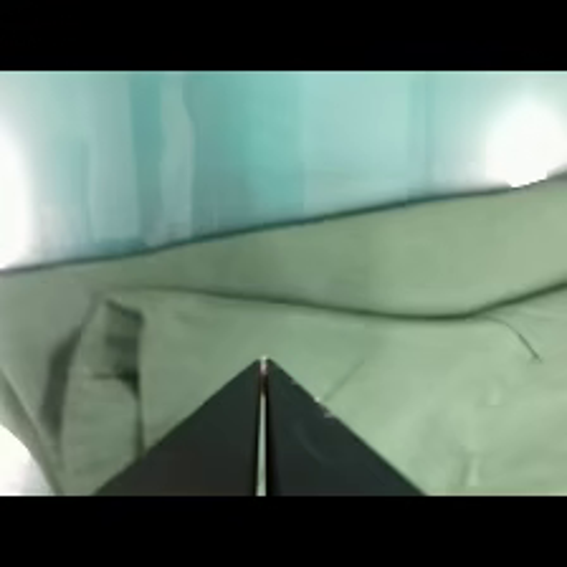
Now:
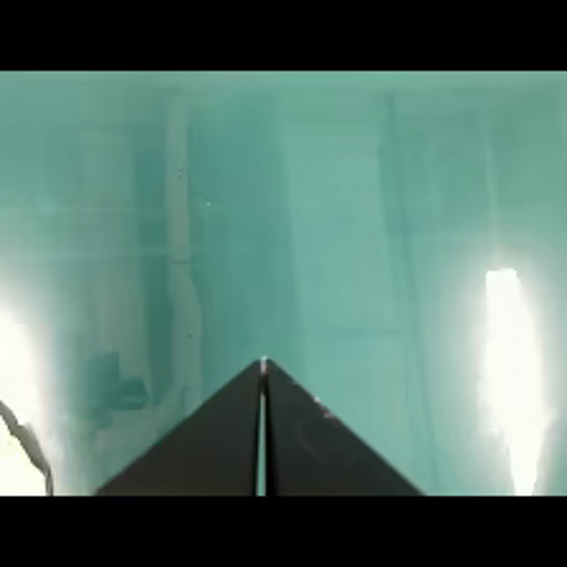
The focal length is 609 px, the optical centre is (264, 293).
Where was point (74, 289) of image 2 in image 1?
out of view
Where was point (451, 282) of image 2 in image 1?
out of view
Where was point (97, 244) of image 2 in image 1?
out of view
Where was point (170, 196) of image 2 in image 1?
out of view
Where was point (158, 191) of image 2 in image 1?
out of view
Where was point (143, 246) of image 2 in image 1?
out of view
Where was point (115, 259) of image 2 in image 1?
out of view
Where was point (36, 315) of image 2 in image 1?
out of view
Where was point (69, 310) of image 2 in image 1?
out of view
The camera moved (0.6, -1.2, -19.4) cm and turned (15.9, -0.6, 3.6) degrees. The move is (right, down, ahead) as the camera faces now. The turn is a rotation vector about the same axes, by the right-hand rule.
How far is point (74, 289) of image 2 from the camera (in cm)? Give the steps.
In image 1: out of view, so can't triangulate
Depth ≈ 40.3 cm
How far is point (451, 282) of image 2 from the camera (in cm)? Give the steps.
In image 1: out of view, so can't triangulate
Depth ≈ 44.2 cm
